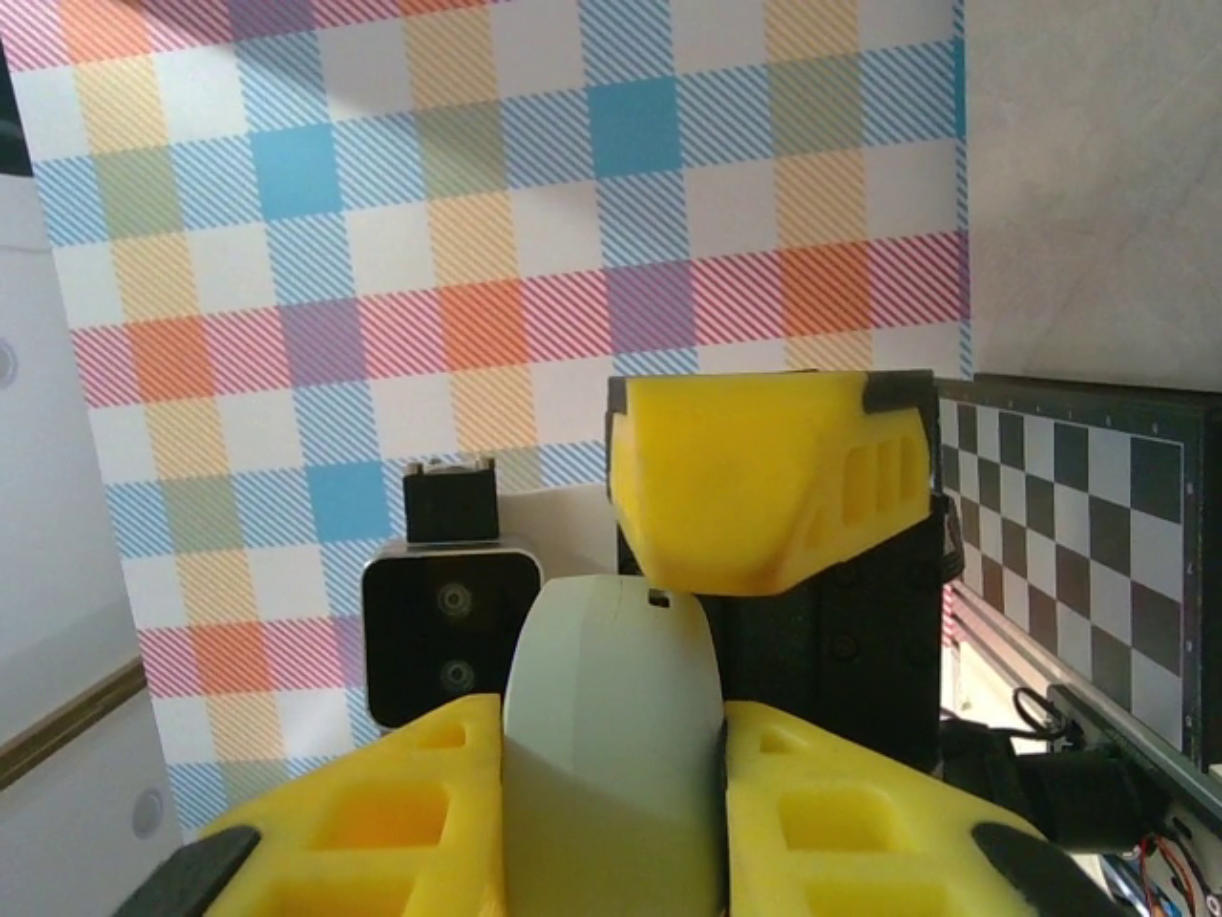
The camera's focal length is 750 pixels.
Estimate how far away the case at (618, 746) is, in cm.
8.1
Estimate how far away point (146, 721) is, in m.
2.295
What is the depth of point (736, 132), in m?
0.728
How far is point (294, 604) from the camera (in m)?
0.856
